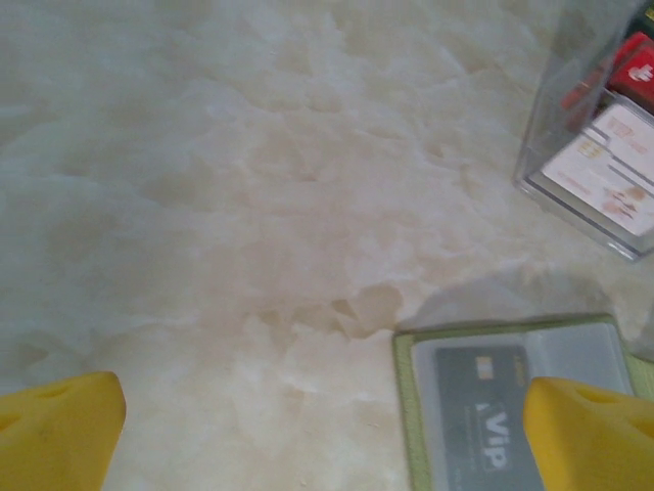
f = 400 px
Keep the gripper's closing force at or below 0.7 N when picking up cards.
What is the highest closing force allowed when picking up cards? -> The highest closing force allowed is 0.7 N.
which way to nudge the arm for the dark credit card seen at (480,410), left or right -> right
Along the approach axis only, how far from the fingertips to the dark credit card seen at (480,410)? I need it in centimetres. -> 7.4 cm
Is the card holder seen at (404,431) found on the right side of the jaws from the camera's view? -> yes
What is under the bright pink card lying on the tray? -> The card is dark grey, not pink; it lies on a grey surface.
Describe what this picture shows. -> Two yellow gripper fingers reach over a pale marbled surface, with a dark card on a green-edged grey tray at the lower right and a clear box of cards at the upper right.
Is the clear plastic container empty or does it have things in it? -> It has things in it.
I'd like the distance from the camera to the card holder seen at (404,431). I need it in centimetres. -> 19.2 cm
